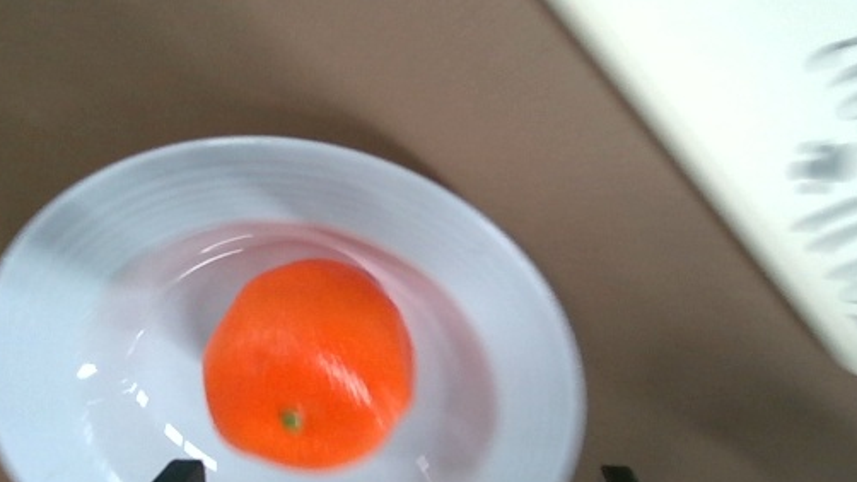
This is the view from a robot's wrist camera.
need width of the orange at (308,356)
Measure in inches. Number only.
2.8
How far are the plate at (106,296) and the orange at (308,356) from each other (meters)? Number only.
0.083
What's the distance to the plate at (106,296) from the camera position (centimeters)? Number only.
23.6
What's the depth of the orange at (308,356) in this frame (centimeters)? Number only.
21.2
